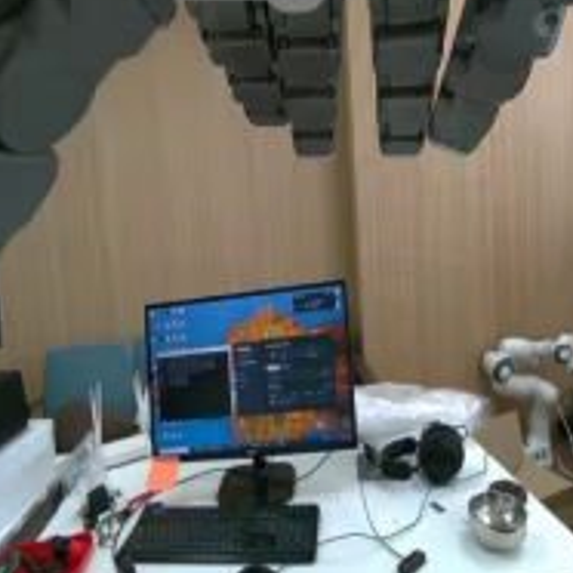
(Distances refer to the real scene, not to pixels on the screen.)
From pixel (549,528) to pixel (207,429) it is 79.3 centimetres.
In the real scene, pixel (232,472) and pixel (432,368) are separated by 185.4 centimetres, point to point.
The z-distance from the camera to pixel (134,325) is 280.5 centimetres.
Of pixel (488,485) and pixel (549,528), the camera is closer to pixel (549,528).
